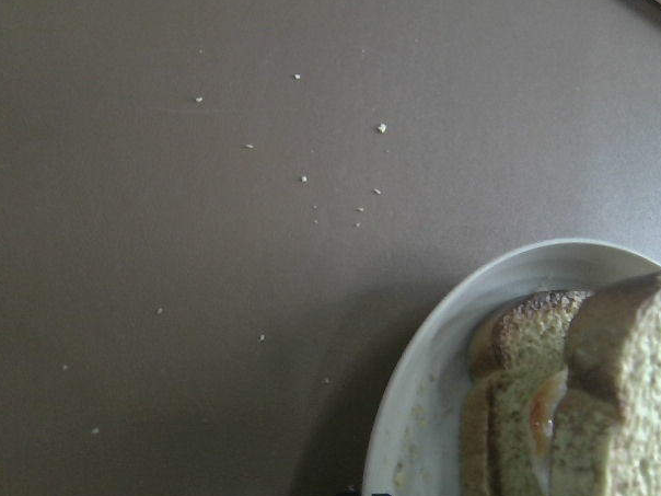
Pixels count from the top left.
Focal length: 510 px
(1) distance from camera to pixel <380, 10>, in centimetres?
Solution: Estimated at 23.1 centimetres.
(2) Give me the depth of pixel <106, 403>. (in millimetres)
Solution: Pixel <106, 403> sits about 152 millimetres away.
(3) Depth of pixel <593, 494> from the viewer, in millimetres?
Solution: Close to 123 millimetres.
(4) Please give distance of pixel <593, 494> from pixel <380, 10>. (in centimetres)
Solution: Roughly 20.3 centimetres in a straight line.
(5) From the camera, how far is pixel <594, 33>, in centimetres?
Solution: About 28.3 centimetres from the camera.
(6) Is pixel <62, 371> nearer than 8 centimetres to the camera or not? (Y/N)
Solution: N
